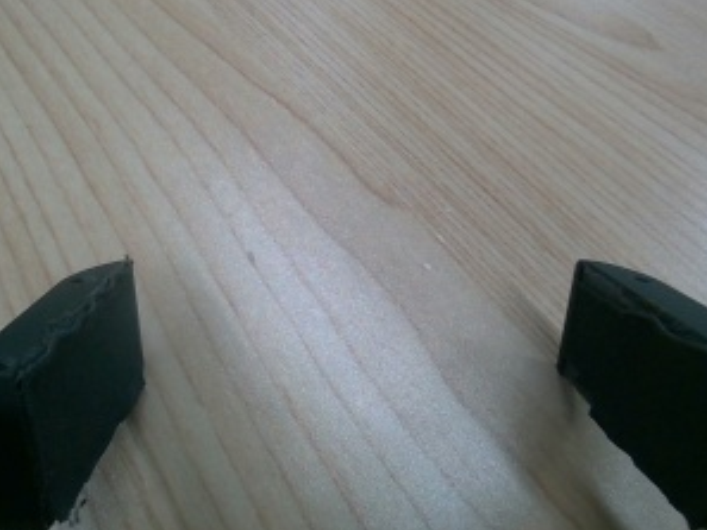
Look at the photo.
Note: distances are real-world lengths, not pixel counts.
What's the straight distance from pixel (229, 331) over to pixel (520, 357)? Answer in a sentence.
Answer:
It's about 2.3in.
I want to know how far pixel (582, 324) is from the camera. Tell me briefly.
Answer:
3.5in.
How far away does pixel (229, 331) sit from the point where this was shot? Answer in a sentence.
Answer:
It's roughly 4.0in from the lens.
Where along the depth axis is pixel (298, 257), counting from the camera? Tell me briefly.
Answer:
About 4.4in from the camera.
Camera distance of pixel (184, 490)? Answer in a sentence.
Answer:
The camera is 3.5in from pixel (184, 490).
